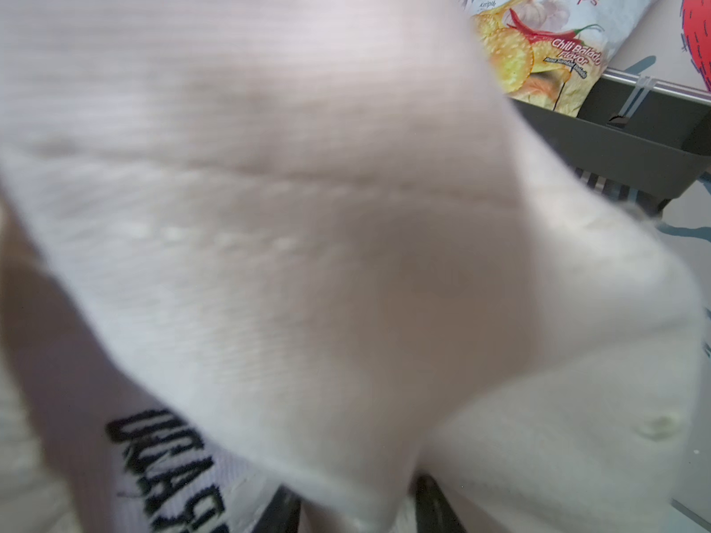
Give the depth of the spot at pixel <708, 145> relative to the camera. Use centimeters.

Roughly 24.1 centimeters

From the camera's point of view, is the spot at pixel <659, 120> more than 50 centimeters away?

No

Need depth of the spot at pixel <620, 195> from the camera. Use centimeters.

Roughly 26.7 centimeters

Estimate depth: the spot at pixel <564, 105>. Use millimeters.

Roughly 282 millimeters

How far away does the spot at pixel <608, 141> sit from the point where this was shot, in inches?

Roughly 9.6 inches

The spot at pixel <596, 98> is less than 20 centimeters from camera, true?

No

